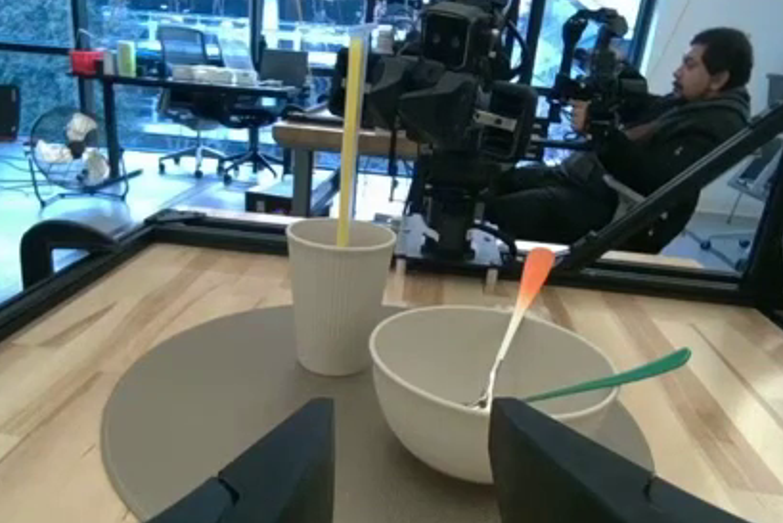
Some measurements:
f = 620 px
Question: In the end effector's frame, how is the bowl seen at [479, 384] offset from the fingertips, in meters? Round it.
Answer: Right by 0.07 metres, then down by 0.14 metres, then forward by 0.31 metres.

